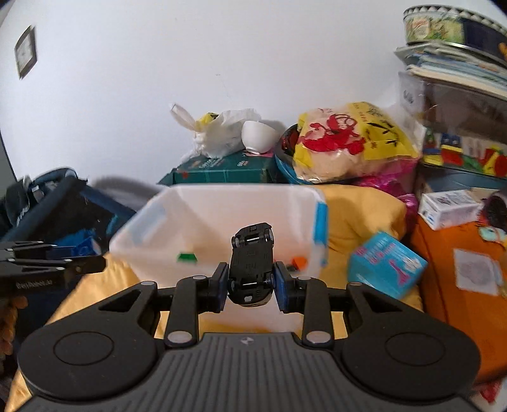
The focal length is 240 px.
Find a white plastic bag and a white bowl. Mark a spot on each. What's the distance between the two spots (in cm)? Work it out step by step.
White plastic bag: pixel (219, 133), depth ≈ 58.4 cm
White bowl: pixel (258, 136), depth ≈ 57.3 cm
Offset in the image plane ≈ 10.3 cm
Depth offset = 58.4 − 57.3 = 1.1 cm
Straight-line distance = √(offset in the image plane² + depth offset²) = √(10.3² + 1.1²) = 10.4 cm
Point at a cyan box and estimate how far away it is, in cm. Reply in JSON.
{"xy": [387, 265], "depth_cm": 28.8}
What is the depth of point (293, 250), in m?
0.398
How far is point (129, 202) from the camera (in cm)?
105.2
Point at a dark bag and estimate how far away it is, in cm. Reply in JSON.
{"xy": [54, 203], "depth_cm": 49.1}
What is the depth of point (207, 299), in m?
0.092
